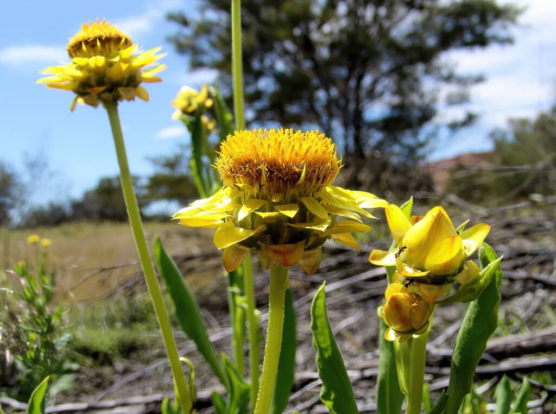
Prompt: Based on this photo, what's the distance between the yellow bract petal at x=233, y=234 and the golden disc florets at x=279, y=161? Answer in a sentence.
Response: As the crow flies, the yellow bract petal at x=233, y=234 to the golden disc florets at x=279, y=161 is 1.5 cm.

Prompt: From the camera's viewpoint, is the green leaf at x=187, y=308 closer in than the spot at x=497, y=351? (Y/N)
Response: Y

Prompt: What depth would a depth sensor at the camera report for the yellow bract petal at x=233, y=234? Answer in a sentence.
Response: The z-distance from the camera to the yellow bract petal at x=233, y=234 is 12.4 cm.

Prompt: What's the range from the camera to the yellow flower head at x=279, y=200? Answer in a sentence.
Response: The z-distance from the camera to the yellow flower head at x=279, y=200 is 12.6 cm.

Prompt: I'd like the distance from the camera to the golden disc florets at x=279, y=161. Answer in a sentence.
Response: The range from the camera to the golden disc florets at x=279, y=161 is 12.7 cm.

